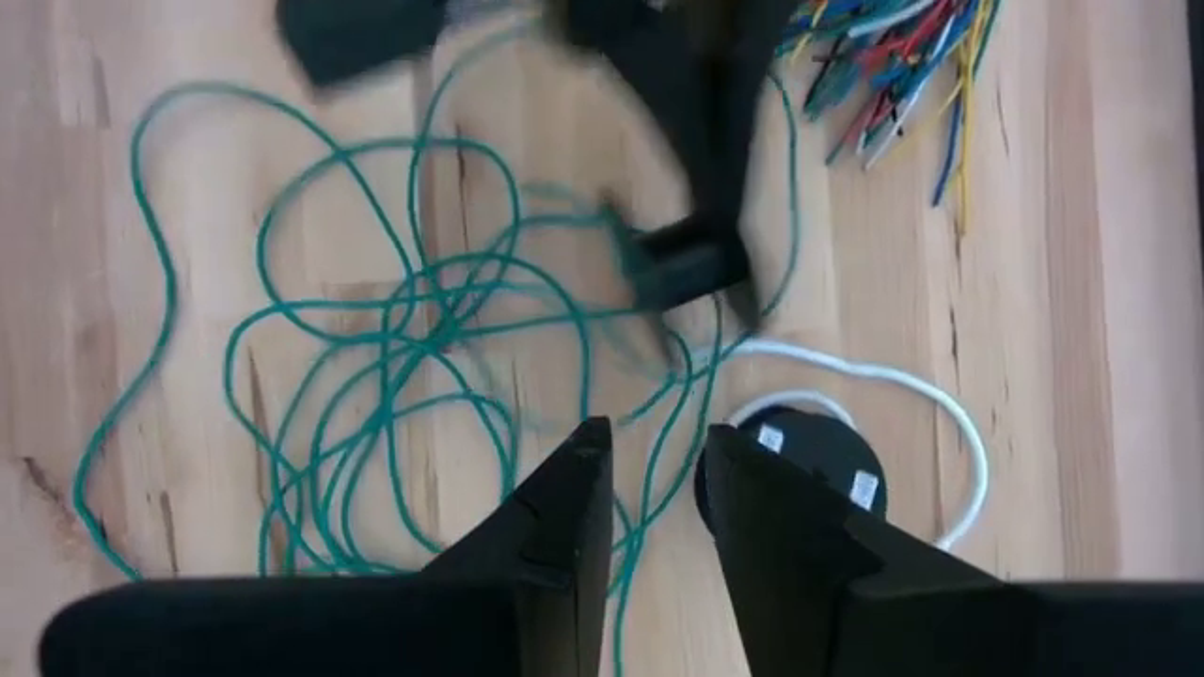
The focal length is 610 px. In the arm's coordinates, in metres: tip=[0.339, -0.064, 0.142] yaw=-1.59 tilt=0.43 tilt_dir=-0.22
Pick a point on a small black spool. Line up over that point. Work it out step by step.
Small black spool: at (817, 442)
Going straight down, the gripper lands at: (598, 407)
Error right in the picture ≈ 0.080 m
Error up in the picture ≈ -0.011 m
Picture right, in the arm's axes = (cos(yaw), sin(yaw)) = (cos(-1.59), sin(-1.59)) = (-0.019, -1.000)
Picture up, in the arm's axes = (-sin(yaw), cos(yaw)) = (1.000, -0.019)
Move = error right × picture right + error up × picture up = 0.080 × (-0.019, -1.000) + (-0.011) × (1.000, -0.019) = (-0.013, -0.080) m
Target = tip + move = (0.339, -0.064) + (-0.013, -0.080) = (0.326, -0.144) m
Distance to move = √((-0.013)² + (-0.080)²) = 0.081 m
Lined up before the move (within 0.02 m)? 0.081 ≥ 0.02, so no
